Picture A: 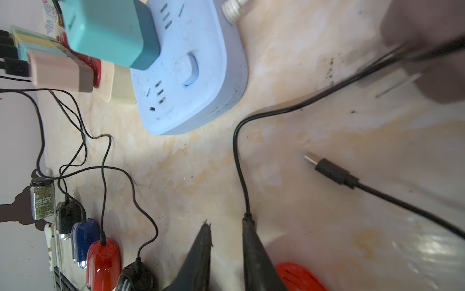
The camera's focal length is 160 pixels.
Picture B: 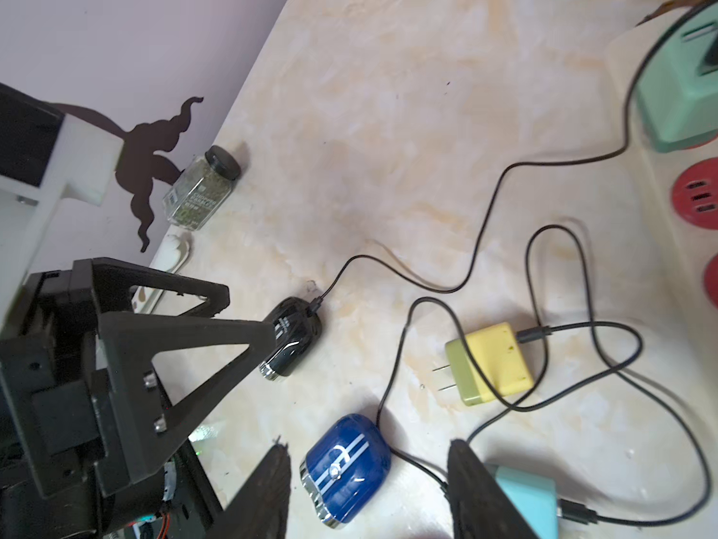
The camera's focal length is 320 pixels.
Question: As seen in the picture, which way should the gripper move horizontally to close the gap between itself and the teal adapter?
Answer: right

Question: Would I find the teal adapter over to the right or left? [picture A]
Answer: left

